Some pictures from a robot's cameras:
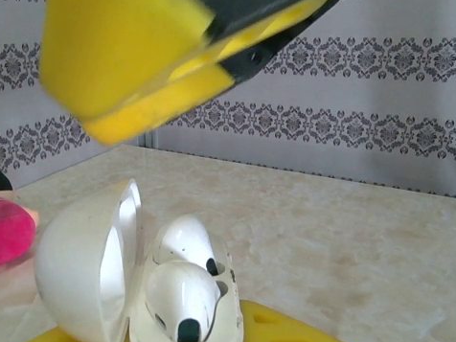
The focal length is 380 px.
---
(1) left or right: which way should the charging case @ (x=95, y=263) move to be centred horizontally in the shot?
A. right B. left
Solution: A
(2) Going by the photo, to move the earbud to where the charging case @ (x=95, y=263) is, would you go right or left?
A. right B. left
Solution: B
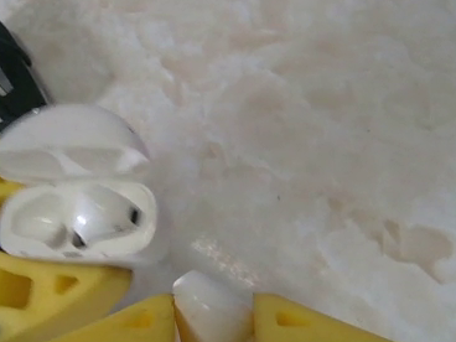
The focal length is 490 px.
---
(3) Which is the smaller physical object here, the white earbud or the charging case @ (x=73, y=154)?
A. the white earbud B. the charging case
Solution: A
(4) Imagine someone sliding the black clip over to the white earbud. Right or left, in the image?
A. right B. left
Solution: A
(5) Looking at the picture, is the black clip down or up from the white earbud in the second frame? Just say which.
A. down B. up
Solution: B
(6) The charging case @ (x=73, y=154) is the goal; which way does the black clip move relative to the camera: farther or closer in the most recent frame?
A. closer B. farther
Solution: A
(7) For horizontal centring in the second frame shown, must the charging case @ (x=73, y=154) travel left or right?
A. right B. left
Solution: A
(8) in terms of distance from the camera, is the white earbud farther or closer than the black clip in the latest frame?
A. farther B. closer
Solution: B
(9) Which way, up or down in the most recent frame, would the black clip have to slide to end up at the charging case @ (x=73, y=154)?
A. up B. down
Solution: B
